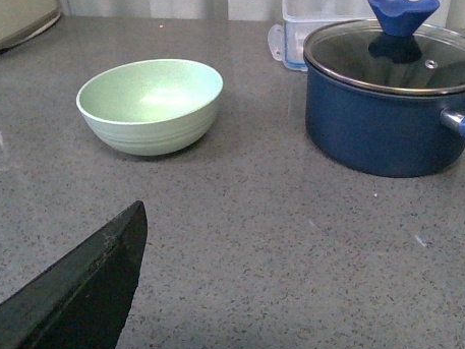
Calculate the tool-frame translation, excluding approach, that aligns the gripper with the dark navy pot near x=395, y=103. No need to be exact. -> 0.09 metres to the right, 0.07 metres down.
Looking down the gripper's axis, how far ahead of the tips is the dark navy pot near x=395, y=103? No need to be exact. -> 0.20 metres.
